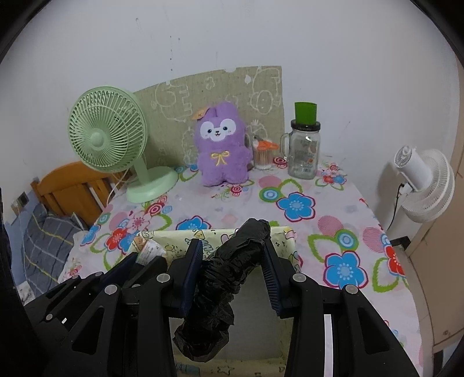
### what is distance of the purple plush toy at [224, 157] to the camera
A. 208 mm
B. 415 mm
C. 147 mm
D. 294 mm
B

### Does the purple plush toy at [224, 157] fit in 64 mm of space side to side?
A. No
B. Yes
A

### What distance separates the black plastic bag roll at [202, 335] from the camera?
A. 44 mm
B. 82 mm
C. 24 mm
B

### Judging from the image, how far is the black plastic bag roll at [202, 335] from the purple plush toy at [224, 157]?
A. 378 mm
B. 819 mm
A

